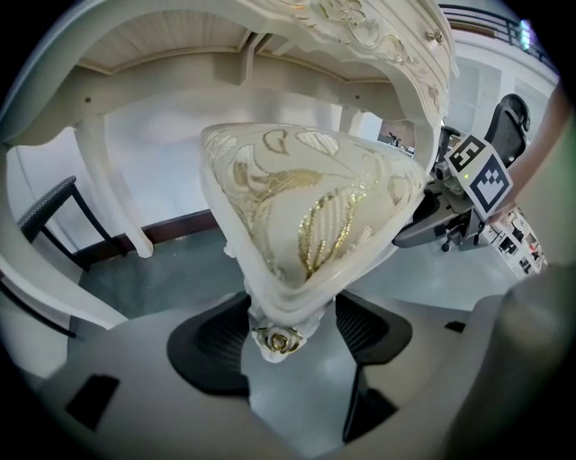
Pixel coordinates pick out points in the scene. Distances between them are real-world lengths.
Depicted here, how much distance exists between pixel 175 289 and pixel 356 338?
534 millimetres

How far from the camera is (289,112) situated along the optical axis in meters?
0.43

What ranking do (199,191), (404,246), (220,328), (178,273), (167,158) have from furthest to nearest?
1. (199,191)
2. (178,273)
3. (167,158)
4. (404,246)
5. (220,328)

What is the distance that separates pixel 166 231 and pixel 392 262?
3.384 feet

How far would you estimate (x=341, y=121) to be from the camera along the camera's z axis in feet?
1.53

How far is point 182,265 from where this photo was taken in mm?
427

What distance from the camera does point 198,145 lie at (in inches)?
14.42

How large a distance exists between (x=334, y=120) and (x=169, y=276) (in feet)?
3.10

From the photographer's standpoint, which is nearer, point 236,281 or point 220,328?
point 220,328

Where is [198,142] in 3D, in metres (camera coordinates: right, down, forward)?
(-0.294, -0.280, 0.358)

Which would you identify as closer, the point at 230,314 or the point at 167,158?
the point at 230,314

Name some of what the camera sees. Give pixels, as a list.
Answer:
- white table leg (116, 194)
- gold rose ornament (275, 340)

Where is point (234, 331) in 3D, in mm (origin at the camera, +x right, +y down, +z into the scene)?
(-32, 62, 66)

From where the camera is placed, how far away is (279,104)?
0.39 m

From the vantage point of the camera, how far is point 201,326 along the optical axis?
0.04 m

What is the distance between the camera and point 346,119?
44.3 cm

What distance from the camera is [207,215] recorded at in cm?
52.8

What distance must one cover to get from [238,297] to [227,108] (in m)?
0.53
